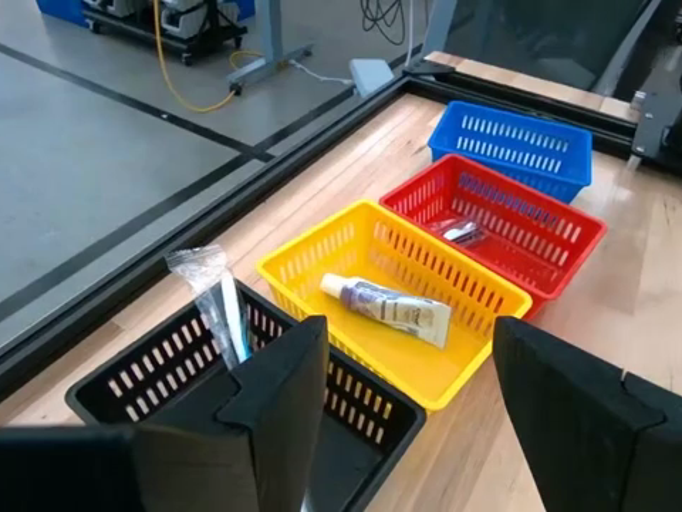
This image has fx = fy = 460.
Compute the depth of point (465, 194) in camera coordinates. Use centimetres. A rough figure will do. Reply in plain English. Roughly 43 centimeters.
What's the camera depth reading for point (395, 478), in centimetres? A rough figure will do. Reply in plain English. Around 26 centimeters.
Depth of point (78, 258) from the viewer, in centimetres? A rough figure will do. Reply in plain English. The depth is 157 centimeters.
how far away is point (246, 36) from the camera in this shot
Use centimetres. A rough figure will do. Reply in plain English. Its depth is about 313 centimeters.
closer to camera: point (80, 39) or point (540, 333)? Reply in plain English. Point (540, 333) is closer to the camera.
